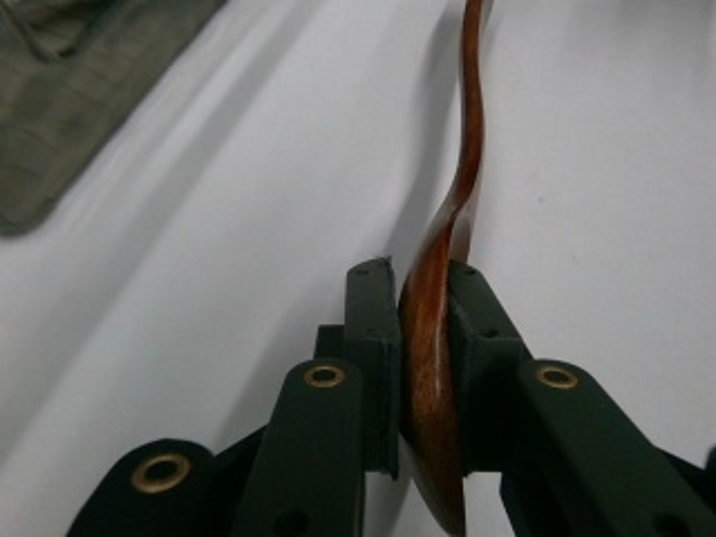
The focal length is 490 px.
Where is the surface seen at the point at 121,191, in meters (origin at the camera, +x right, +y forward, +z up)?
(-0.068, 0.141, 0.022)

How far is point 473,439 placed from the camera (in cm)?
7.6

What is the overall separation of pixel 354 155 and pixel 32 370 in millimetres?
104

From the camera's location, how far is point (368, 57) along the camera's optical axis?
0.567ft

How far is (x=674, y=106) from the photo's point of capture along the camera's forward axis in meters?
0.17

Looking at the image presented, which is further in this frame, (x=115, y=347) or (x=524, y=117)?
(x=524, y=117)

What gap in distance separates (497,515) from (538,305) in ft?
0.18

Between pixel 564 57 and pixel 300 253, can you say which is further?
pixel 564 57

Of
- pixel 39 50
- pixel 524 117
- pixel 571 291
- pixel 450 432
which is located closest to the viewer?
pixel 450 432

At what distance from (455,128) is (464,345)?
104mm

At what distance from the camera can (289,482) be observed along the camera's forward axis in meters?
0.05

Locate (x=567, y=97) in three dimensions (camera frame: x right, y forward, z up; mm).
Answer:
(75, 172, 61)

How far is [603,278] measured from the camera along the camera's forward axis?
0.460ft

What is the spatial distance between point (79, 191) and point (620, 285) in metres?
0.16

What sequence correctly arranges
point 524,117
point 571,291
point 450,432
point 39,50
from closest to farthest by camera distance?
point 450,432 < point 39,50 < point 571,291 < point 524,117

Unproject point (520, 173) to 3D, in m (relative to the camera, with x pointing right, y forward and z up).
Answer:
(0.052, 0.155, 0.031)

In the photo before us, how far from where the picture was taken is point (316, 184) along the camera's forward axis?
0.484 feet

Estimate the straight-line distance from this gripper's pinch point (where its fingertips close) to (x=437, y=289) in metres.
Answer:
0.03

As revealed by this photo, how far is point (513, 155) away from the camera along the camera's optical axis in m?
0.16

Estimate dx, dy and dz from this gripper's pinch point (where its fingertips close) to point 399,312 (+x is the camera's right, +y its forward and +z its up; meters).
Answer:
(-0.004, -0.023, -0.001)

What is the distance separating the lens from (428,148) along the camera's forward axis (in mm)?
157

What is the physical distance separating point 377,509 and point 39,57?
0.426 feet

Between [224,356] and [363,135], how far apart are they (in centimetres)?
8.2

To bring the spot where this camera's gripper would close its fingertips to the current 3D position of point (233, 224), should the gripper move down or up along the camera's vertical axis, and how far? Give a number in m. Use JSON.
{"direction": "up", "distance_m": 0.020}

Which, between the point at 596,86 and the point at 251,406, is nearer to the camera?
the point at 251,406

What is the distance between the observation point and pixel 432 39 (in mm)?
180

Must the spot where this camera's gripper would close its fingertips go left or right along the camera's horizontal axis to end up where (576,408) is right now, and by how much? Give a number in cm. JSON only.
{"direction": "right", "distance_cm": 1.7}
